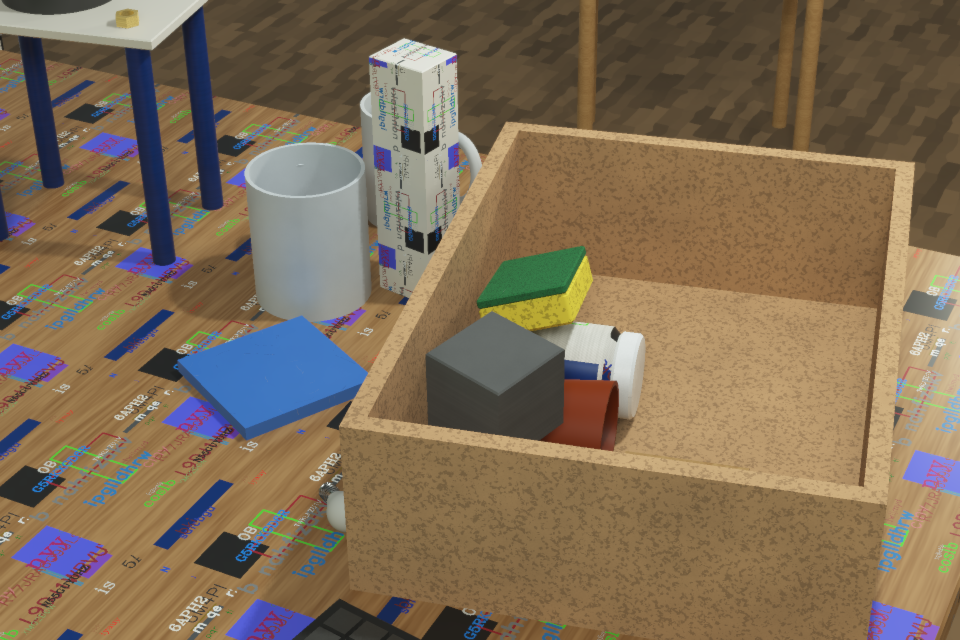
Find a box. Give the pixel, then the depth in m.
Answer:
(413,157), 1.216 m

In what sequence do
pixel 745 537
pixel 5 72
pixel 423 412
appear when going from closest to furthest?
pixel 745 537 < pixel 423 412 < pixel 5 72

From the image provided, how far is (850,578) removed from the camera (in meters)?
0.911

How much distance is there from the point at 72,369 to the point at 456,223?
0.302 meters

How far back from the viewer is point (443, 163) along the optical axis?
4.037 feet

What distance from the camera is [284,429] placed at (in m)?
1.146

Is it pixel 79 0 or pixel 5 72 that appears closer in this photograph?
pixel 79 0

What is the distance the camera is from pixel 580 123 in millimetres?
2969

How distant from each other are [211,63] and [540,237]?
2.484 m

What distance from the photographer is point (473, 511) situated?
0.952 m

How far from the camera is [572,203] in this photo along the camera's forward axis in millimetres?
1279

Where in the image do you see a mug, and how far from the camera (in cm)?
(309,231), 121.9 cm

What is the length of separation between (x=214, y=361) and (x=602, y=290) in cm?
30.0

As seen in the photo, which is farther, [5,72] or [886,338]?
[5,72]

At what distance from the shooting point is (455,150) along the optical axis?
1.238m

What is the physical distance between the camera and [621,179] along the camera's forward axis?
4.127 ft

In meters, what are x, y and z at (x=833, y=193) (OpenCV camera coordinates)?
(0.255, -0.091, 1.221)

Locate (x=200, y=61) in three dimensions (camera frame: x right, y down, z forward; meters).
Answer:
(-0.221, -0.205, 1.338)

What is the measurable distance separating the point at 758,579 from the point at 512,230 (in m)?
0.431
